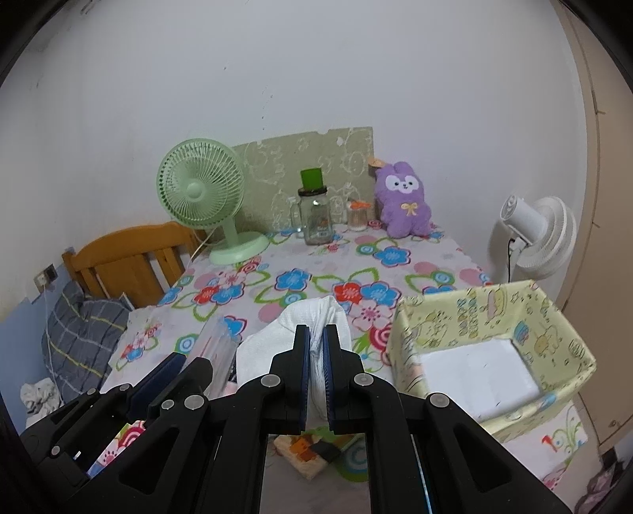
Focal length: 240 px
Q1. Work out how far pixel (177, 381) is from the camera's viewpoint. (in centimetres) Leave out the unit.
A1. 10.1

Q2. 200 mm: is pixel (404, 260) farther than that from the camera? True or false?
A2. True

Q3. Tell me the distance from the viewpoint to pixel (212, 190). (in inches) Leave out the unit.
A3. 18.1

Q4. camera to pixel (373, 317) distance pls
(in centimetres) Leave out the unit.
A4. 36.0

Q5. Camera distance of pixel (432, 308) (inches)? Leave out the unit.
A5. 9.2

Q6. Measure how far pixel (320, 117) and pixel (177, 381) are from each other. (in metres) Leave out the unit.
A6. 0.670

